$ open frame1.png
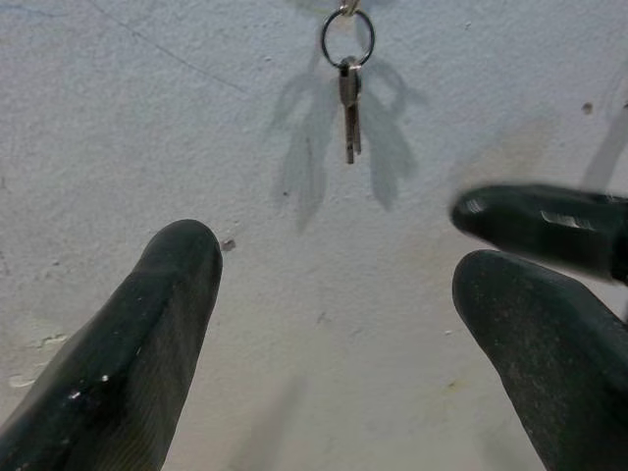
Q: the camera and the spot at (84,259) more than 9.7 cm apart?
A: yes
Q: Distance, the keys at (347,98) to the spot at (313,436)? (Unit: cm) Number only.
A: 24.6
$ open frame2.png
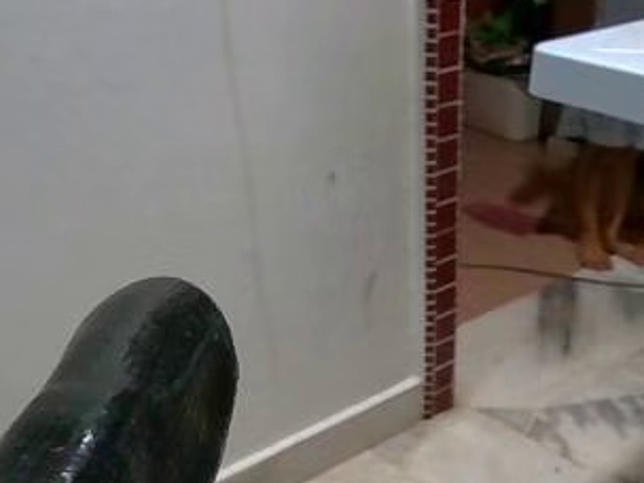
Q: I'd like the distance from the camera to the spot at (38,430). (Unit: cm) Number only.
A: 7.2
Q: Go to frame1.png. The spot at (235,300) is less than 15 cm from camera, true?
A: no
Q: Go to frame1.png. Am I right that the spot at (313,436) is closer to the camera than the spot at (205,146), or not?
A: no
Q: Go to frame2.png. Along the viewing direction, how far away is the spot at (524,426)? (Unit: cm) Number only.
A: 137.2
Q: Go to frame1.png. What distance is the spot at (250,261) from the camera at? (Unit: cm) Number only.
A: 22.6
